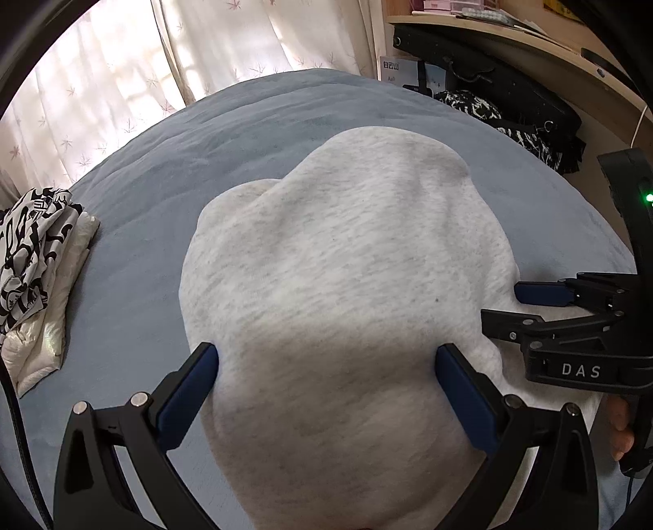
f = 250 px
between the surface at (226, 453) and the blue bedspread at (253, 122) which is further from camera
I think the blue bedspread at (253, 122).
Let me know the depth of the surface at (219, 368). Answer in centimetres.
Close to 10.6 cm.
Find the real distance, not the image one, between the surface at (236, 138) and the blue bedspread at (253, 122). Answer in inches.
roughly 2.2 in
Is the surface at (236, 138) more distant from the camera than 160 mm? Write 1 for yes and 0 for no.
1
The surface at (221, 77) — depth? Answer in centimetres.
About 71.8 cm.
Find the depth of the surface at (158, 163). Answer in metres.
Close to 0.333 m.
